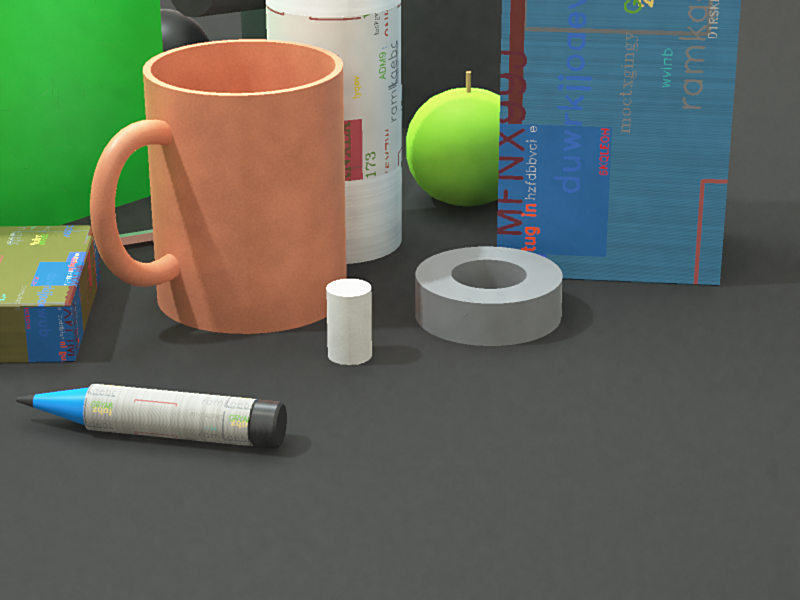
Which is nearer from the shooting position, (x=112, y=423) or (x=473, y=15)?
(x=112, y=423)

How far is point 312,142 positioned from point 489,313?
0.10 meters

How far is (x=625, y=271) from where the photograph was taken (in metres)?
0.79

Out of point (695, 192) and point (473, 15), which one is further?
point (473, 15)

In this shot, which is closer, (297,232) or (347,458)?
(347,458)

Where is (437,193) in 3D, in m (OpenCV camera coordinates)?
(0.018, -0.052, 0.867)

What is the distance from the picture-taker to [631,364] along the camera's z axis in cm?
71.8

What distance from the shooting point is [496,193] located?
86.6 centimetres

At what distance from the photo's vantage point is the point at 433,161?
856mm

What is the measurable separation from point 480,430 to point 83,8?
12.10 inches

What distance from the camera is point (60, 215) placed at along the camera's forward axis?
86.0cm

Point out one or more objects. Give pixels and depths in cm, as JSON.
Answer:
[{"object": "mug", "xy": [236, 185], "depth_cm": 72.0}, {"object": "marker", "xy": [168, 414], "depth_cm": 65.2}]

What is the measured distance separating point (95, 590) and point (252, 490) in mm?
78

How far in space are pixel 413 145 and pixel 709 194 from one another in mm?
159

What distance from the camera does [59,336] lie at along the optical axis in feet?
2.35

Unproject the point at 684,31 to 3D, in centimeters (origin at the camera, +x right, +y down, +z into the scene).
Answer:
(11.9, -11.2, 74.7)

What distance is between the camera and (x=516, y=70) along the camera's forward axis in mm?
762

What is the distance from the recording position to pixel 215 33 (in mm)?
1181
